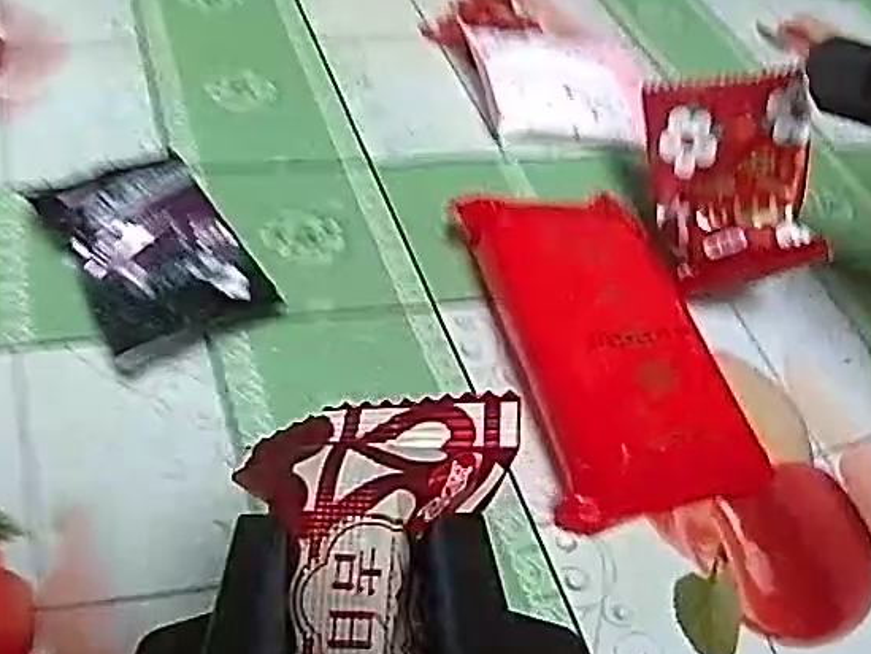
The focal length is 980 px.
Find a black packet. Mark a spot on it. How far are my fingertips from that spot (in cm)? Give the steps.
Where the fingertips would meet: at (352, 546), depth ≈ 13.1 cm
Black packet: at (151, 259), depth ≈ 23.1 cm
Ahead = object depth − fingertip depth = 23.1 − 13.1 = 10.0 cm
Right of the fingertips ≈ -4.8 cm
Down from the fingertips ≈ -4.2 cm
Distance = √(ahead² + right² + down²) = √(10.0² + (-4.8)² + (-4.2)²) = 11.9 cm
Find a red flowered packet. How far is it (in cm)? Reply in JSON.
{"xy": [722, 172], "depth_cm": 27.0}
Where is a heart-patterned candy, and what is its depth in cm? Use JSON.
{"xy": [365, 521], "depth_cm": 12.2}
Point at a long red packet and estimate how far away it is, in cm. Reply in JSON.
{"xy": [611, 362], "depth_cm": 23.2}
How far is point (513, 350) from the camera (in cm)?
25.0
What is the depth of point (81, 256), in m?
0.230
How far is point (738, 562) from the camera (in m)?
0.215
